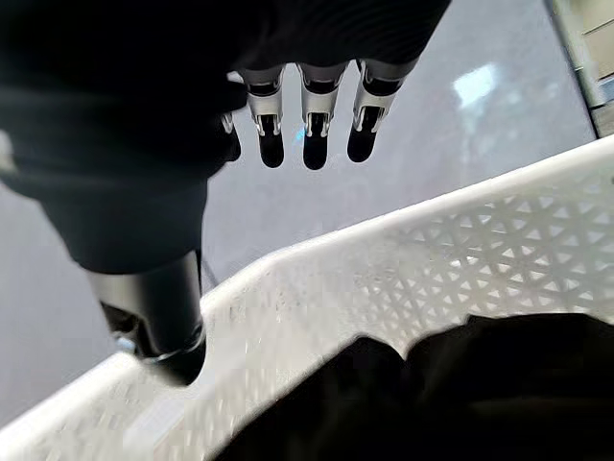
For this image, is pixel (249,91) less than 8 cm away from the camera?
No.

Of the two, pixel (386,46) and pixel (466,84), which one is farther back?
pixel (466,84)

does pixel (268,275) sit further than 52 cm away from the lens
No.

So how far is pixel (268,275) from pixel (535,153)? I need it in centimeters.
44.4

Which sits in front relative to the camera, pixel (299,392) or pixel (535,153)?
pixel (299,392)

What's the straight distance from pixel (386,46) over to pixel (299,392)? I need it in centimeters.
18.0

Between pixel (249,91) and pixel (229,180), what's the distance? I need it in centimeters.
46.2

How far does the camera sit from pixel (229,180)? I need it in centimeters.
58.0

